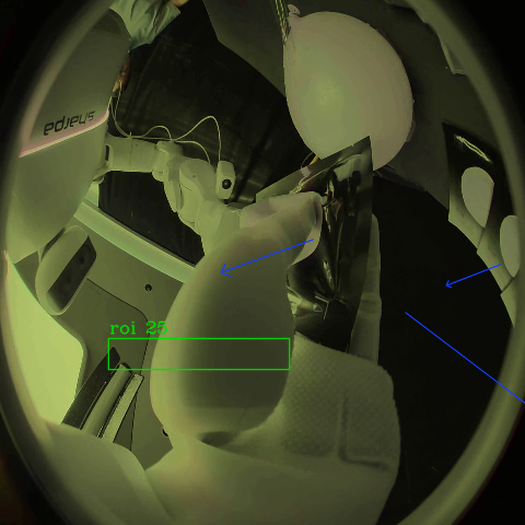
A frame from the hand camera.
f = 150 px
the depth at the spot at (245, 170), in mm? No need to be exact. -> 1201 millimetres or so.
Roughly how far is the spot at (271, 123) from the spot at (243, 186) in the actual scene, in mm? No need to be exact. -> That's roughly 512 millimetres.
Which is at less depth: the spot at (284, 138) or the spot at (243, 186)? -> Closer: the spot at (284, 138)
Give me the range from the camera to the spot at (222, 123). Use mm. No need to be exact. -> It's 939 millimetres away.
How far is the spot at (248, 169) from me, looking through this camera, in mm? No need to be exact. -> 1200 millimetres or so.
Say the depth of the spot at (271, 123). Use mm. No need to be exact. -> I'd say 981 millimetres.
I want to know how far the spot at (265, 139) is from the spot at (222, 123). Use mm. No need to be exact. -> roughly 359 millimetres
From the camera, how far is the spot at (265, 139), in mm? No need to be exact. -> 1056 millimetres from the camera.
